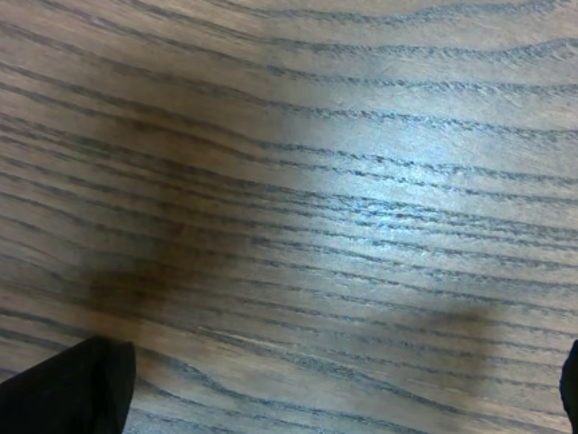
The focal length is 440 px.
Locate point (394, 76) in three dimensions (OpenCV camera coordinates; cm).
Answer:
(2.7, -3.6, 10.9)

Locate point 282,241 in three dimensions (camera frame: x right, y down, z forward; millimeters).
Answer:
(-1, 6, 112)

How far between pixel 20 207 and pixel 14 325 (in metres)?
0.029

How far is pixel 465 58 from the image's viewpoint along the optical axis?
4.31 inches

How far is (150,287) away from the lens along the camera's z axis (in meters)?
0.112

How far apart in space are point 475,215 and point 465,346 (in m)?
0.036

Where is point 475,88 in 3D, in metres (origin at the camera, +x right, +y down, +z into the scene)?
(0.050, -0.034, 0.110)

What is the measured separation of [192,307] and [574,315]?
10.6cm

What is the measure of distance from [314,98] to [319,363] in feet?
0.227

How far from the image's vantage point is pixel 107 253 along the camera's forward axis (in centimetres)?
11.1

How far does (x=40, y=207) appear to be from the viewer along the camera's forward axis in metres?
0.110

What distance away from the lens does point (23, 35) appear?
0.348 feet

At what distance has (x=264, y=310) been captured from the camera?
0.113 metres

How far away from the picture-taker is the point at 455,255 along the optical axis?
11.4cm

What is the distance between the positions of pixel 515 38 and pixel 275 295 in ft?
0.307

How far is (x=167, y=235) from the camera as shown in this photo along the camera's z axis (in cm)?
11.1

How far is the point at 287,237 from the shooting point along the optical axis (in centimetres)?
11.2

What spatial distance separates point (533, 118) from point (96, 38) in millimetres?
113
